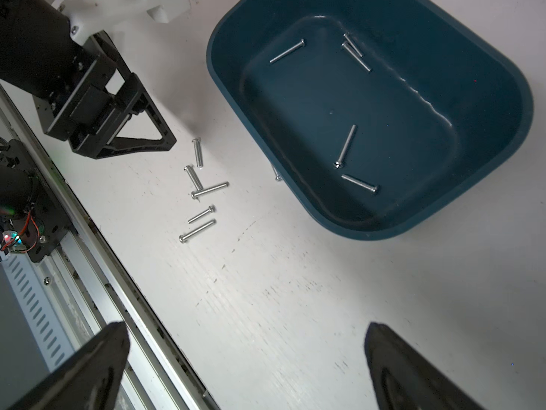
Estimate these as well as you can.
How far off are the gripper fingertips from the dark teal storage box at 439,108? Tell me briefly.
roughly 10.3 inches
my fingertips and the screw at 183,237: how far apart? Tell me briefly.
Estimated at 7.8 inches.
